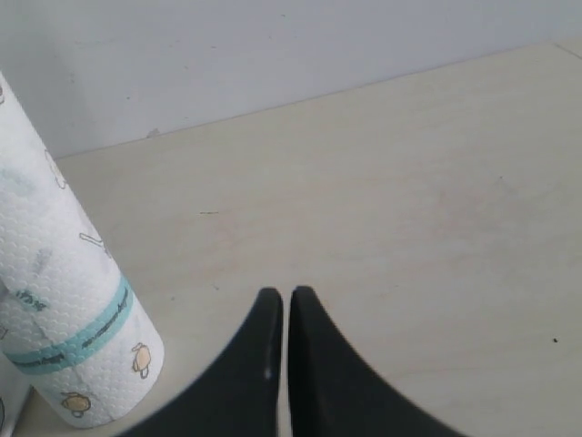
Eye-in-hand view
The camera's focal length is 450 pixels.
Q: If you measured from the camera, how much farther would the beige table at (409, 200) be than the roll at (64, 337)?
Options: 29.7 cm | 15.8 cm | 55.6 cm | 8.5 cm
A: 15.8 cm
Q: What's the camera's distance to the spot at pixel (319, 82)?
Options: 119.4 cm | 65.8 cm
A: 65.8 cm
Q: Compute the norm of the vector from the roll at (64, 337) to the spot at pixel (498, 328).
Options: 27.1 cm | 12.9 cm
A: 27.1 cm
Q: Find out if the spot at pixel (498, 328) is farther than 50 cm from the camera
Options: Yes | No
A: No
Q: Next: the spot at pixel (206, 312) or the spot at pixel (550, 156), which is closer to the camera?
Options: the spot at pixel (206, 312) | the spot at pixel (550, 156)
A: the spot at pixel (206, 312)
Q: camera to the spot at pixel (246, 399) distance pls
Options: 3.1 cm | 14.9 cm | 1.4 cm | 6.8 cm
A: 6.8 cm
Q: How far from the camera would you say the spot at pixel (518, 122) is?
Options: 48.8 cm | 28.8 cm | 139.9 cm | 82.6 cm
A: 48.8 cm
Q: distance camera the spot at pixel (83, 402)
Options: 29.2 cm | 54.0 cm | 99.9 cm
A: 29.2 cm
